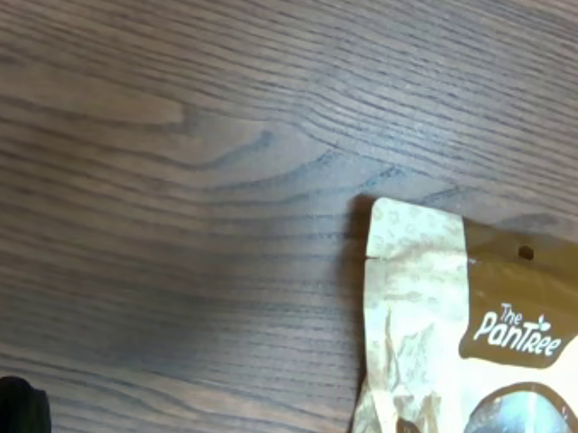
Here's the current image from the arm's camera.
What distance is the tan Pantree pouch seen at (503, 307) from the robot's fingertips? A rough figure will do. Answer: roughly 16 cm
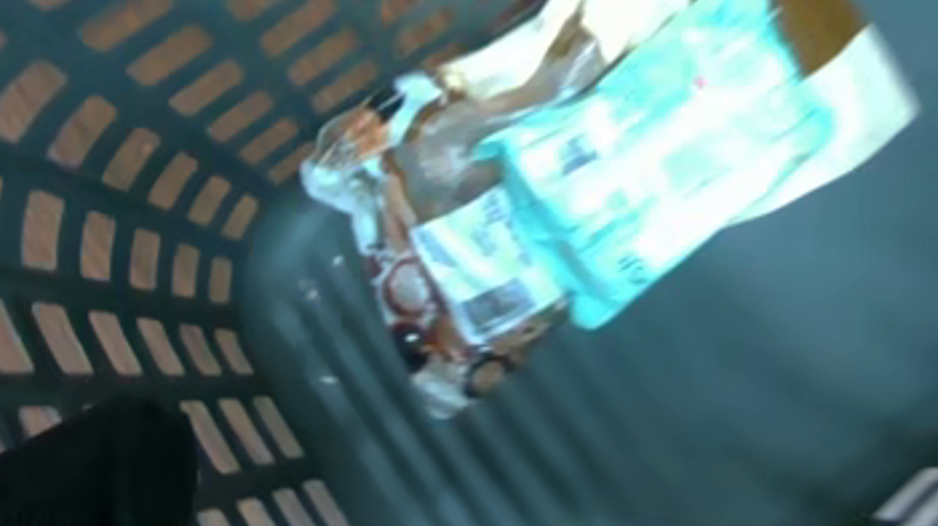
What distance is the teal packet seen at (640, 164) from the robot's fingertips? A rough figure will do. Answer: roughly 21 cm
